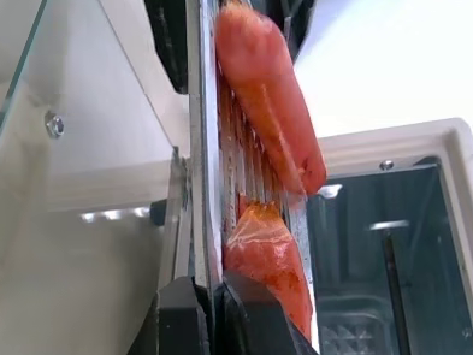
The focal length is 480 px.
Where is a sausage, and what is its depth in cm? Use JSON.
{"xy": [250, 48], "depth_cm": 11.7}
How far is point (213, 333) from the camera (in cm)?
8.2
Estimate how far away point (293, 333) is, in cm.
6.9
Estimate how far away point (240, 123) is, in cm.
13.7
